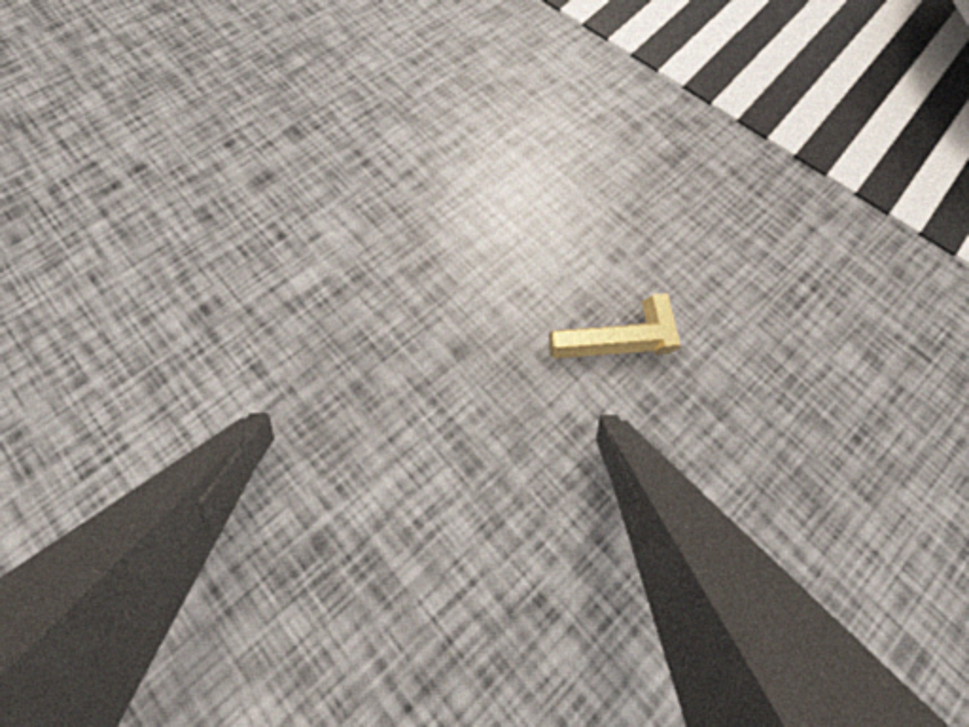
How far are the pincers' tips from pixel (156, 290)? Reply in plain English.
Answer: Close to 9.1 cm.
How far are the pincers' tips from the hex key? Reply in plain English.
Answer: Close to 5.5 cm.
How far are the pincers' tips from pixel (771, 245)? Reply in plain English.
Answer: Close to 11.8 cm.
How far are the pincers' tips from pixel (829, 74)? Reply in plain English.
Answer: Close to 19.1 cm.
